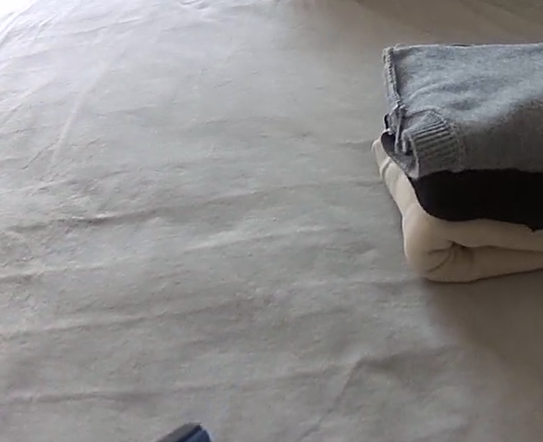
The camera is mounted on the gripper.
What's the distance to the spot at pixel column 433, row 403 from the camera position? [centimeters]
31.9
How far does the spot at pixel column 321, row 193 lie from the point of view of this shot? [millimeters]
478
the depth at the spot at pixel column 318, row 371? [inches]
13.6
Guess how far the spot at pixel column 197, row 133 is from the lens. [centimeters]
56.9
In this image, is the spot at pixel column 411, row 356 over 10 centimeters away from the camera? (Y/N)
Y.
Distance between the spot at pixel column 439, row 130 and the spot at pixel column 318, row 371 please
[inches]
5.9
